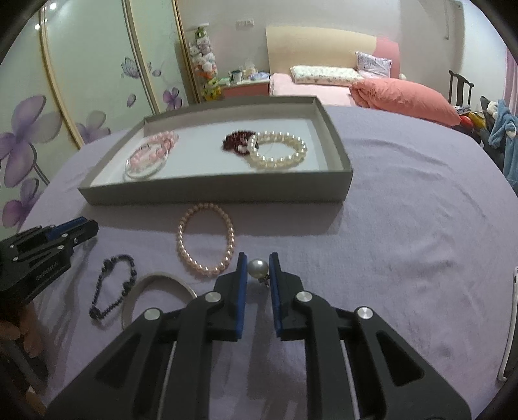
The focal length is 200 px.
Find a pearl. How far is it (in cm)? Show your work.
Position in the image: (258, 267)
Opposite edges: (257, 258), (257, 278)
Span in the image = 278 − 258 = 20 px
True span ≈ 1.3 cm
Depth = focal length × true span / span in the image = 200 × 1.3 / 20 = 13.0 cm
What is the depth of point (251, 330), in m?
0.105
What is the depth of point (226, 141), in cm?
24.0
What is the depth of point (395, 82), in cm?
78.6
